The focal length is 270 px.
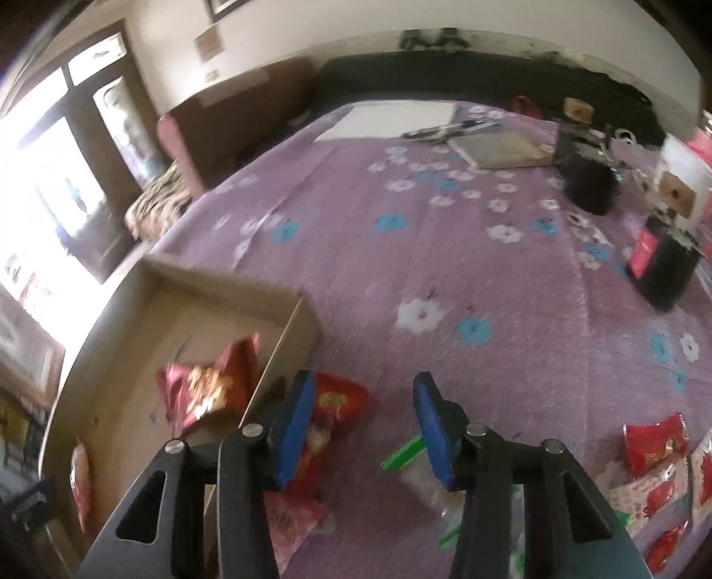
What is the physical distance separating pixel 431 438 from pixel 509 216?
183 mm

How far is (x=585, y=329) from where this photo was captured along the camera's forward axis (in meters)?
0.122

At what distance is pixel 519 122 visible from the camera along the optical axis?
296mm

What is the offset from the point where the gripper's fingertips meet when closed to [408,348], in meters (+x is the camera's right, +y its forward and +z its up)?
(0.023, 0.011, 0.015)

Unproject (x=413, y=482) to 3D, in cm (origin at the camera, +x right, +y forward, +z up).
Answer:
(2.2, 10.2, -7.8)

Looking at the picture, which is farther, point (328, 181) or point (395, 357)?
point (328, 181)

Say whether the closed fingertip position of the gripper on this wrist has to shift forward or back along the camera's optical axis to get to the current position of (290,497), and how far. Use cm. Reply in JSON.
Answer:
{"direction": "back", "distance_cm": 3.1}

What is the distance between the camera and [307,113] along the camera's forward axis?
3.951 feet

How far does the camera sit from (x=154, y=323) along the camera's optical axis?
0.185 m

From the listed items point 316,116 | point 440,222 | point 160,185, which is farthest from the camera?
point 160,185

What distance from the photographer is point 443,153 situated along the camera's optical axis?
0.266 m

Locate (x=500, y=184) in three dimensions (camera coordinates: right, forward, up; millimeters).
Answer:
(130, 216, 115)

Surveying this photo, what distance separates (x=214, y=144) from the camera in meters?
0.927

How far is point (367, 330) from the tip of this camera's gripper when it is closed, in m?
0.032

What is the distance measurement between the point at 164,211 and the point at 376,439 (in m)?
1.865

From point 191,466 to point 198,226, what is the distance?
10.75 inches

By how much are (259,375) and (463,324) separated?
0.375 feet

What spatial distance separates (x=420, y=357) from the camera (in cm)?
13.7

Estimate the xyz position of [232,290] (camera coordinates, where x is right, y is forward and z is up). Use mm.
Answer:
(-79, 153, 10)

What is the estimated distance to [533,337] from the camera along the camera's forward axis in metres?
0.129

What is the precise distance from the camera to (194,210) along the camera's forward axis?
279 millimetres

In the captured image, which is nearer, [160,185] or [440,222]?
[440,222]

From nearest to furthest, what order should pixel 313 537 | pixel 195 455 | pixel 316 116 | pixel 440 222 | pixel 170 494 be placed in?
pixel 170 494
pixel 195 455
pixel 313 537
pixel 440 222
pixel 316 116

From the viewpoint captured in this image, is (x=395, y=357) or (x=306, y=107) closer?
(x=395, y=357)

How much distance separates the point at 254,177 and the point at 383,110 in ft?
0.836

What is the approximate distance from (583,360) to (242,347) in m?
0.192

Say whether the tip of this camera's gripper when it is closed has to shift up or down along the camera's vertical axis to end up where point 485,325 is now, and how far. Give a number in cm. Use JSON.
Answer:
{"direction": "up", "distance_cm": 2.6}
